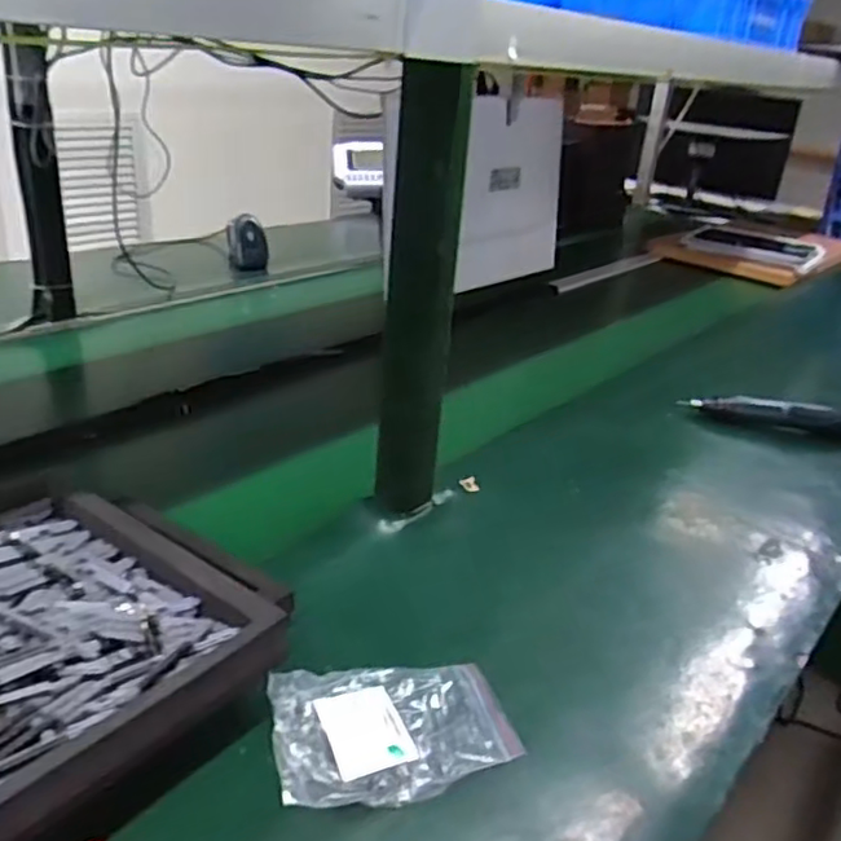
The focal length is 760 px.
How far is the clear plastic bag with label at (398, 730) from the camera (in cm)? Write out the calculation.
Edge pixels: (272, 751), (521, 741)
Real size ≈ 16.6 cm
Size in the image = √((521 - 272)² + (751 - 741)²) = 249 px
Depth = focal length × real size / size in the image = 760 × 16.6 / 249 = 50.7 cm
